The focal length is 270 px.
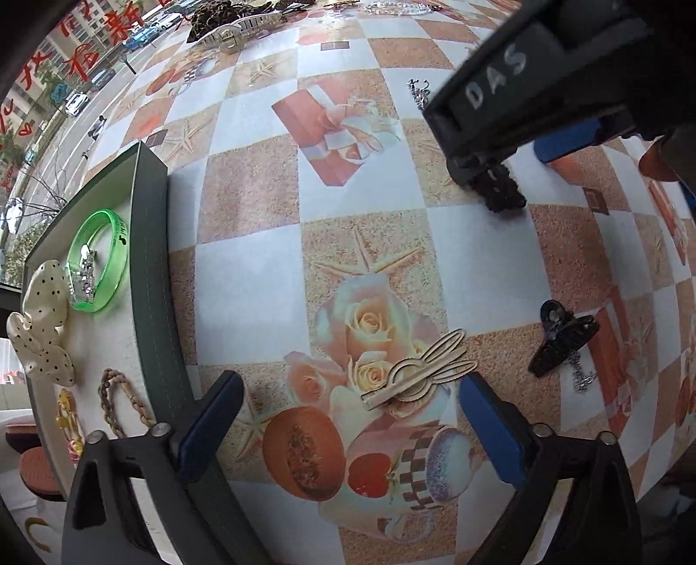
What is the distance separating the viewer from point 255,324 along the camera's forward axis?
124 mm

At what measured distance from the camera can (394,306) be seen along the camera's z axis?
4.77 inches

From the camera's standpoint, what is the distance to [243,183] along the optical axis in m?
0.14

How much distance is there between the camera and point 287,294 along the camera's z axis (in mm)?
125

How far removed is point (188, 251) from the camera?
0.13 metres

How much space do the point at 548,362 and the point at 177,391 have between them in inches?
7.19

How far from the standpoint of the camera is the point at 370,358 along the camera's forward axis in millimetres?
118

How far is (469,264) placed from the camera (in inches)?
4.80

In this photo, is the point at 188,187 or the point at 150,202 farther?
the point at 188,187

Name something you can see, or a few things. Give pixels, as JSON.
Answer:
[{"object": "green bangle", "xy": [100, 260]}]

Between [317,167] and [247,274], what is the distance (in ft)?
0.23

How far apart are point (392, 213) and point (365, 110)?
81 millimetres

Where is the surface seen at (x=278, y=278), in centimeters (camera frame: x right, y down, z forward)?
(-3.5, -0.9, 12.7)

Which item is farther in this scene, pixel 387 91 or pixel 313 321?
pixel 387 91

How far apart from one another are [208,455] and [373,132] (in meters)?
0.18

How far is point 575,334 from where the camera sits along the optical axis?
88 millimetres

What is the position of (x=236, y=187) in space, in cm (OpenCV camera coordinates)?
(-6.7, -6.5, 13.9)
